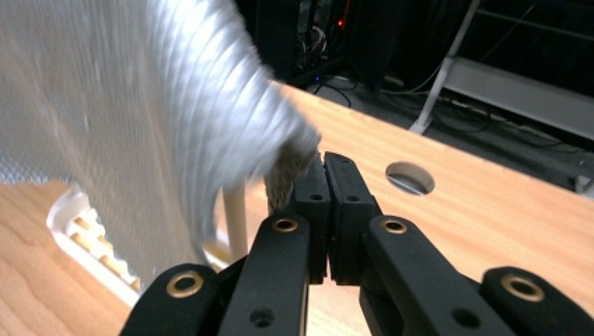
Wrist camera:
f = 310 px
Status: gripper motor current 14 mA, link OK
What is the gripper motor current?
The gripper motor current is 14 mA.
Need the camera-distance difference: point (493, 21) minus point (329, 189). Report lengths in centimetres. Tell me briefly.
Estimated 128.7 centimetres.
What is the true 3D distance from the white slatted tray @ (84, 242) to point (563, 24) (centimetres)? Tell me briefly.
Just about 177.0 centimetres.
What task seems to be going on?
Moving a grey cloth
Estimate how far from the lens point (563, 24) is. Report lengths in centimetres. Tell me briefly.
Somewhere near 126.6 centimetres.
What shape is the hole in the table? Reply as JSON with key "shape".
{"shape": "round"}
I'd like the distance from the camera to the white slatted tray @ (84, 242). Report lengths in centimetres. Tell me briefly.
20.7 centimetres from the camera.
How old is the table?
I can't tell the table's age from the photo.
